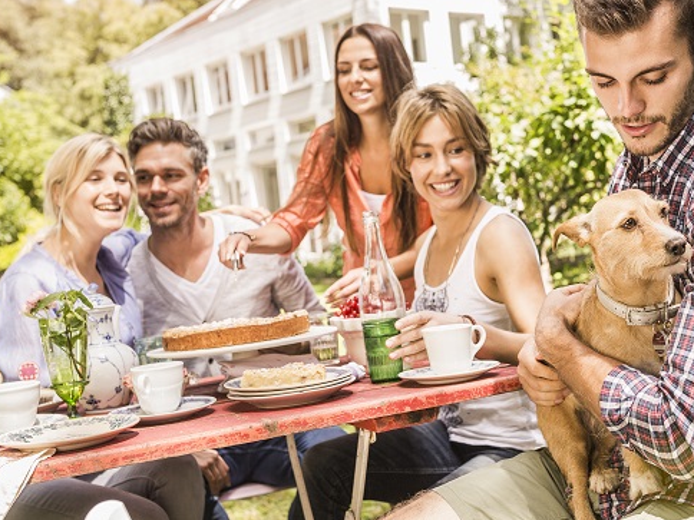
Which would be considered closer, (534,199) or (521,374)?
(521,374)

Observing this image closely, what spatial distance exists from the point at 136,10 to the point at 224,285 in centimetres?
1878

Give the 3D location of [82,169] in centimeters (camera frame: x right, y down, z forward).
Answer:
(-85, -29, 330)

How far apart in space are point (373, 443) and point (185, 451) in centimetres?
87

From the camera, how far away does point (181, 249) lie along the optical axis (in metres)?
3.50

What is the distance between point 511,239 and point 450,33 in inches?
189

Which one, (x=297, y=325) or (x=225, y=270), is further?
(x=225, y=270)

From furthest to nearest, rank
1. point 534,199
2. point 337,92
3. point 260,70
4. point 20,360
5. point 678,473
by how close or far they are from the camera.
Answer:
point 260,70
point 534,199
point 337,92
point 20,360
point 678,473

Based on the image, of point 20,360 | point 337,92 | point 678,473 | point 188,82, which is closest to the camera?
point 678,473

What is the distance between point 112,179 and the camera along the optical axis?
333 cm

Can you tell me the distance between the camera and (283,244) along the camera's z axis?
3460 millimetres

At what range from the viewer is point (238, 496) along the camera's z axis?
309 centimetres

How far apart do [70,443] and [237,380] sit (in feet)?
1.78

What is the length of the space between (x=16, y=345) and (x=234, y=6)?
8963 mm

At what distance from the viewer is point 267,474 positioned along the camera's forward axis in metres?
3.18

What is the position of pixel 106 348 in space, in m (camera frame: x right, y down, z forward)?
(-0.54, 0.20, 2.30)

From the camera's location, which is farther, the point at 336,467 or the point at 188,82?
the point at 188,82

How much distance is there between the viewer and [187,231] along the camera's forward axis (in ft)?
11.5

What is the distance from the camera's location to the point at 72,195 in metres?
3.27

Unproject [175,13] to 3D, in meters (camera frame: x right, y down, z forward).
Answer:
(-2.96, -4.28, 17.66)

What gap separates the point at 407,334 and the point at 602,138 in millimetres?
3408

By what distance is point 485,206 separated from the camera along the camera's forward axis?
271 cm

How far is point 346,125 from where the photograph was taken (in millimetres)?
3737
